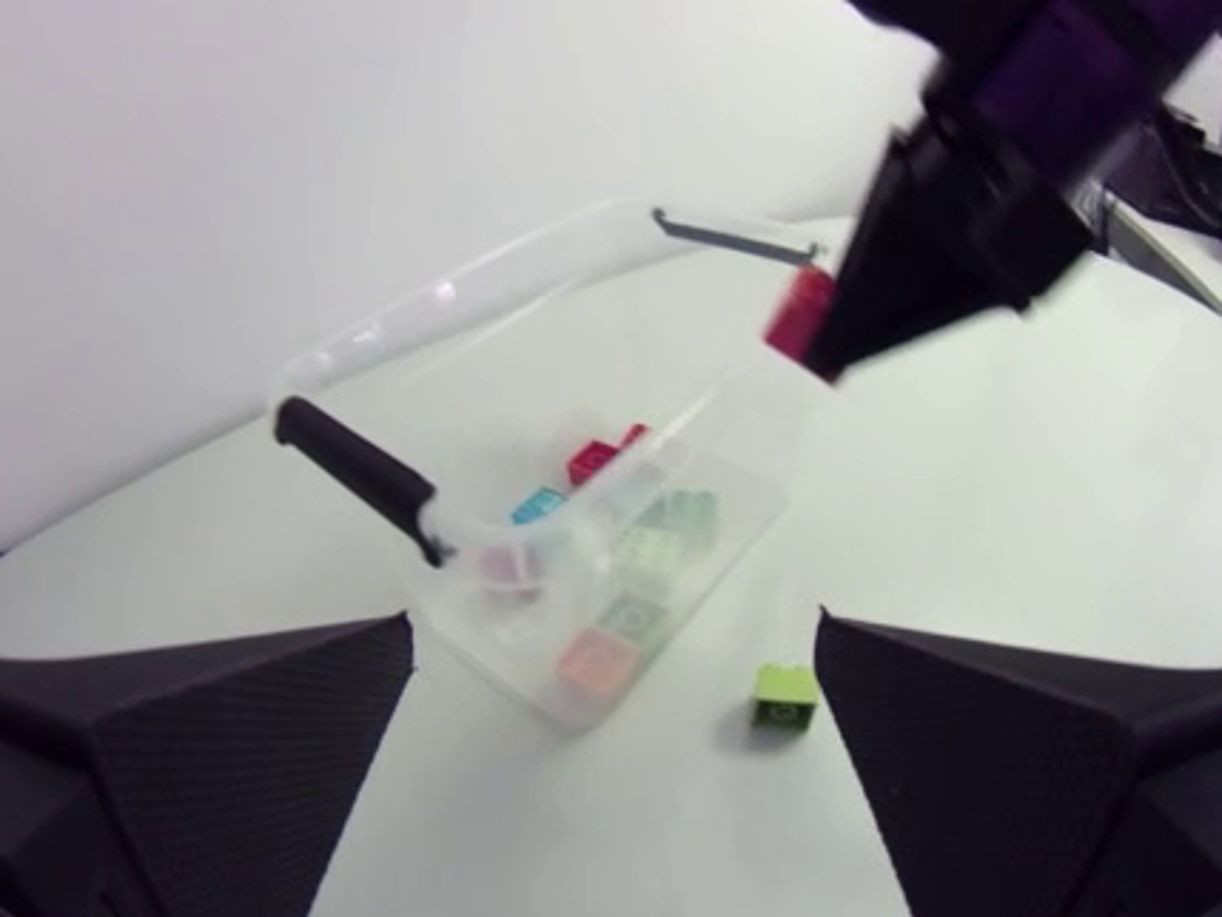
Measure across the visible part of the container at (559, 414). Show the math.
Physical size ≈ 24.3 cm
Edges: (439, 280), (751, 542)
Apparent size = √((751 - 439)² + (542 - 280)²) = 407 px
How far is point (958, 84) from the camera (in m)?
0.128
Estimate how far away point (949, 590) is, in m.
0.360
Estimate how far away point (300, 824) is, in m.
0.066
